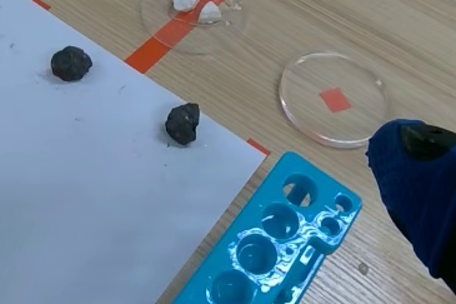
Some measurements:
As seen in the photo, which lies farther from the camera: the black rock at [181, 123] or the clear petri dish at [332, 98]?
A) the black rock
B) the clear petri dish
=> B)
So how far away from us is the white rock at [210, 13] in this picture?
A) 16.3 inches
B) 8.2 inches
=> A)
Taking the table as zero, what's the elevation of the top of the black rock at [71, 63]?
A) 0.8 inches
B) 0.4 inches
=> A)
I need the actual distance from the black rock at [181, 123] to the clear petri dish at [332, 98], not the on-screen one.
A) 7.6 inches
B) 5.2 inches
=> B)
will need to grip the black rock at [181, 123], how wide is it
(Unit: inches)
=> 0.8 inches.
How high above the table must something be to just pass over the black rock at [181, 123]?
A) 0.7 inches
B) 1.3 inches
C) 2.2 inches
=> A)
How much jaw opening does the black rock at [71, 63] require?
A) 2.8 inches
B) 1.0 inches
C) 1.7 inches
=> B)
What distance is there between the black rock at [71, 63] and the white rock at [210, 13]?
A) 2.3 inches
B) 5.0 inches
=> B)
